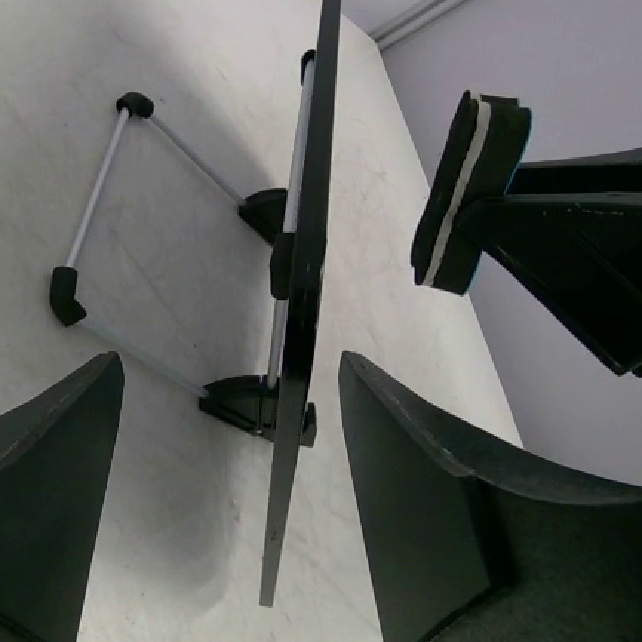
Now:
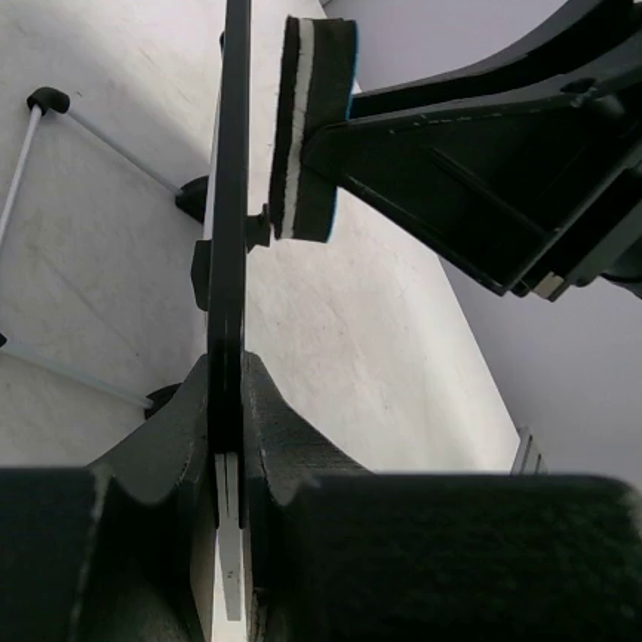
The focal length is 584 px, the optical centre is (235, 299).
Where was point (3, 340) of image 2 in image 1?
[84, 313]
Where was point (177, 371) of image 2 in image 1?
[229, 367]
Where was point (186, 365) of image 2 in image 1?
[237, 363]
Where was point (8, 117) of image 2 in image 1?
[101, 113]
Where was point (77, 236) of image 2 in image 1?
[151, 228]
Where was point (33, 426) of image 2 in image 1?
hidden
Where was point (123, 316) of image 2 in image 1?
[185, 308]
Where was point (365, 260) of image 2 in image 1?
[404, 294]
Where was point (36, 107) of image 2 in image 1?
[124, 109]
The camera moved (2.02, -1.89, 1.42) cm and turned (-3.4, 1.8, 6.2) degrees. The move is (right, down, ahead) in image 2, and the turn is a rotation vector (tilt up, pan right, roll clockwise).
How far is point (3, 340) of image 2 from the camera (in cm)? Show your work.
Match in image 1: (84, 313)
Lens distortion: small
Without the rotation = (84, 313) rotated by (3.4, -1.8, -6.2) degrees = (65, 296)
Disparity in x = 65 - 3 = 62 px
Pixels from centre = 65 - 235 = -170 px
Depth = (focal length × move right - pixels from centre × move ahead) / disparity = (584 × 2.02 - (-170) × 1.42) / 62 = (1179.68 - (-241.4)) / 62 = 1421.08 / 62 = 22.9 cm
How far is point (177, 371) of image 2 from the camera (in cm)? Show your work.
Match in image 1: (229, 367)
Lens distortion: small
Without the rotation = (229, 367) rotated by (3.4, -1.8, -6.2) degrees = (216, 333)
Disparity in x = 216 - 177 = 39 px
Pixels from centre = 216 - 235 = -19 px
Depth = (focal length × move right - pixels from centre × move ahead) / disparity = (584 × 2.02 - (-19) × 1.42) / 39 = (1179.68 - (-26.98)) / 39 = 1206.66 / 39 = 30.9 cm
